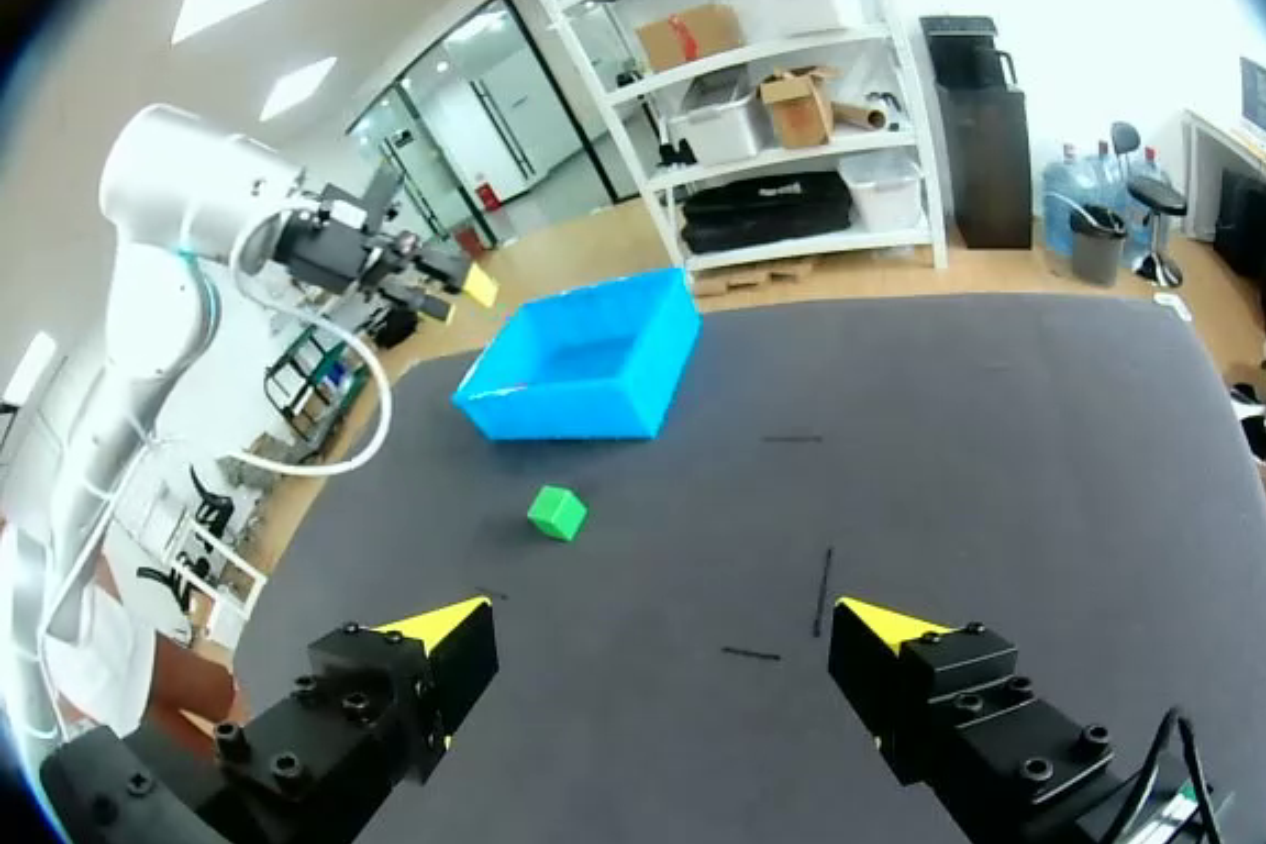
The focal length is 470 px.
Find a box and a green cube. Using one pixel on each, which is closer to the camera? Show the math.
Box: at (581, 359), depth: about 53.7 cm
Green cube: at (557, 513), depth: about 35.1 cm
Comparison: 35.1 < 53.7
Closer to the camera: green cube
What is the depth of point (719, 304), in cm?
189.8
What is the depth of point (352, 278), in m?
0.272
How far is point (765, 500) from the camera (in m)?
0.321
